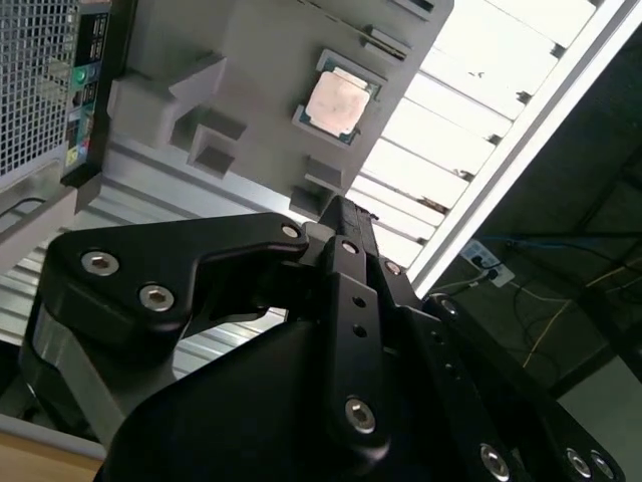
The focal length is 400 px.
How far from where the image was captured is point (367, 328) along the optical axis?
0.084 m

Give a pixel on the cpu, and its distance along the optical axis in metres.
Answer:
[336,99], 0.317 metres

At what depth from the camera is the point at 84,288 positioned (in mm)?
65

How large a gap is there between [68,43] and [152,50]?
0.220 feet

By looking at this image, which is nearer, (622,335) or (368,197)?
(368,197)

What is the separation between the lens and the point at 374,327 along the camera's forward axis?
0.086m

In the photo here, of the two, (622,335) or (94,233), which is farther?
(622,335)

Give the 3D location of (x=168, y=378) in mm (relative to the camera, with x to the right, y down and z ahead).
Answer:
(-27, 25, 70)

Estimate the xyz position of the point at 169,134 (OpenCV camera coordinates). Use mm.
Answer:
(-83, -58, 219)

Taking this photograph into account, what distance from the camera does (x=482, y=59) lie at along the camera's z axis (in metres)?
0.316

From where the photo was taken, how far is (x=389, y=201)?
1.264ft

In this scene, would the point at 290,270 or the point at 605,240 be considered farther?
the point at 605,240

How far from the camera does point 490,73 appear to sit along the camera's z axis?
0.322 metres

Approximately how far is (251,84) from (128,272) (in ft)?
0.950

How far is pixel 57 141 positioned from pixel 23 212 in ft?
0.193

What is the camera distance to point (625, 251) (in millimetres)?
1310

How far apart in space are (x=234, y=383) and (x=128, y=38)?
0.335 metres

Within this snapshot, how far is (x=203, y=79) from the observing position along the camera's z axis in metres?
0.282
